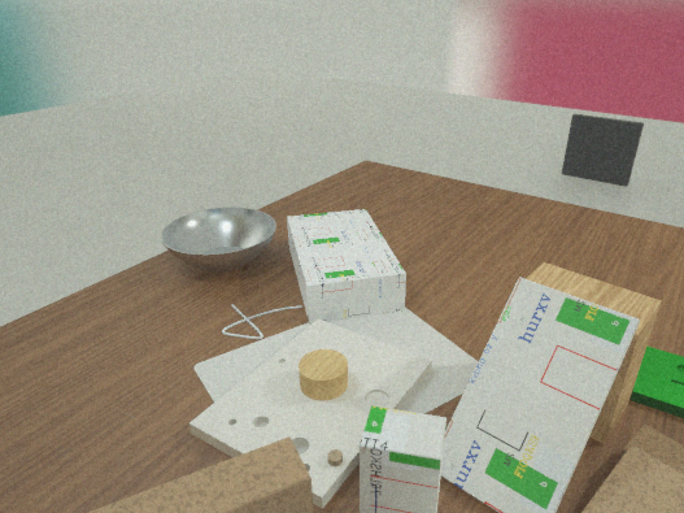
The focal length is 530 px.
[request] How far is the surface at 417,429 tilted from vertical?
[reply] 90°
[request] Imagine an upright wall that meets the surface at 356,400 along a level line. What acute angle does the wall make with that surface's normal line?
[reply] 0°
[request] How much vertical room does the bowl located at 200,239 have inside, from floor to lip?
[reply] 0.05 meters
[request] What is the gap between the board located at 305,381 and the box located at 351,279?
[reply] 0.01 meters
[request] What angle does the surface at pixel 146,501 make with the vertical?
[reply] 90°
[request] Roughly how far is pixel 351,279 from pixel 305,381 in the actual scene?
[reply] 0.18 meters
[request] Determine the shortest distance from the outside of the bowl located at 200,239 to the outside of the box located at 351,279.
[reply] 0.02 meters
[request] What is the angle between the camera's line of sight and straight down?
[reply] 62°
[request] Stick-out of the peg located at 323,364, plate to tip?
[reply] 0.03 meters
